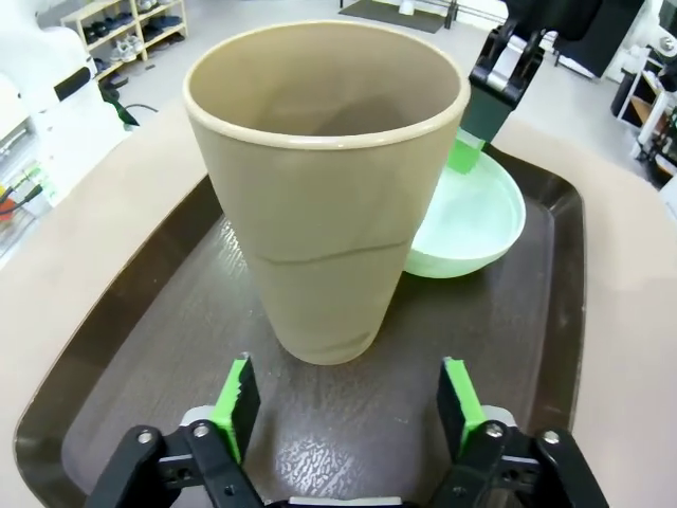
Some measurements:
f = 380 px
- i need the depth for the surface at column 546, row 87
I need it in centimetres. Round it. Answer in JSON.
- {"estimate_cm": 231}
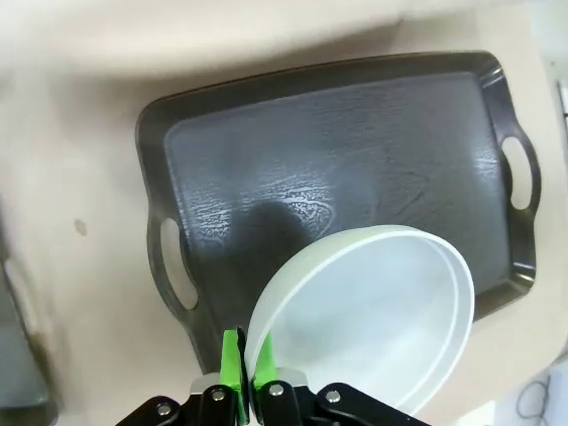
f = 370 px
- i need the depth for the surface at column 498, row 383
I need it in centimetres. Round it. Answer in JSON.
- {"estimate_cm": 40}
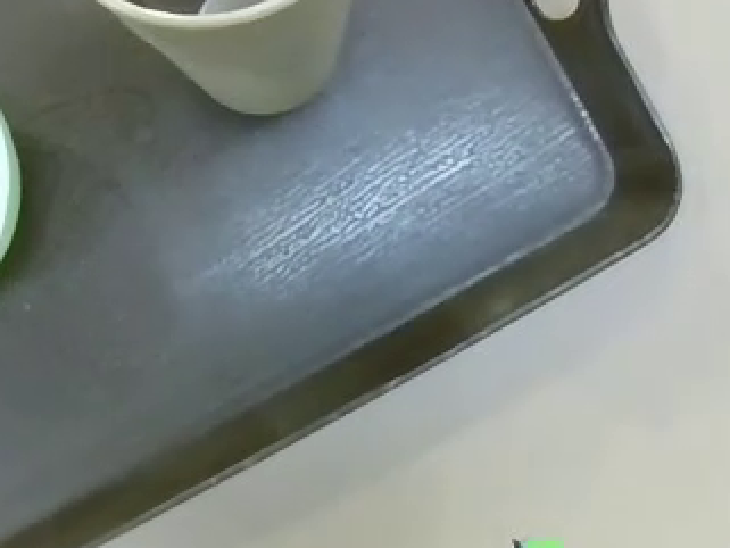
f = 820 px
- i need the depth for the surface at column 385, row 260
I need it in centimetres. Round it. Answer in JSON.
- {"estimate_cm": 35}
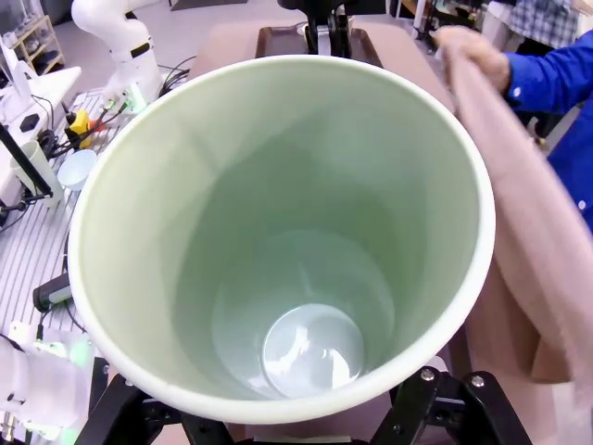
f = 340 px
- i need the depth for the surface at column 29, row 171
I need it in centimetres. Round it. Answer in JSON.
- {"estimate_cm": 52}
